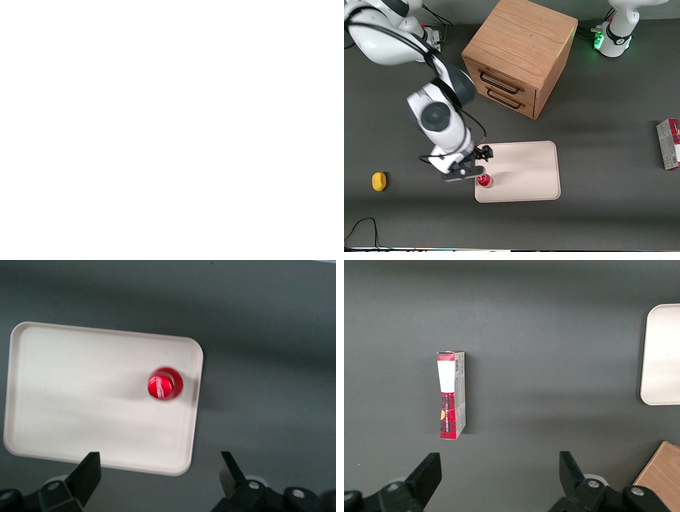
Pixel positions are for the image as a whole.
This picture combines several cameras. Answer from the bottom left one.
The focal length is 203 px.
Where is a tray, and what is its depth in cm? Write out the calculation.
Location: (79, 392)
Endpoints: (6, 387), (197, 408)
Apparent size = sqrt((197 - 6)**2 + (408 - 387)**2) = 192 px
Actual size ~ 39.4 cm
Depth = focal length * actual size / apparent size = 203 * 39.4 / 192 = 41.7 cm
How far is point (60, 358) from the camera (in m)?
0.408
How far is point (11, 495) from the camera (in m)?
0.091
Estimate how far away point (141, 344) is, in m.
0.403
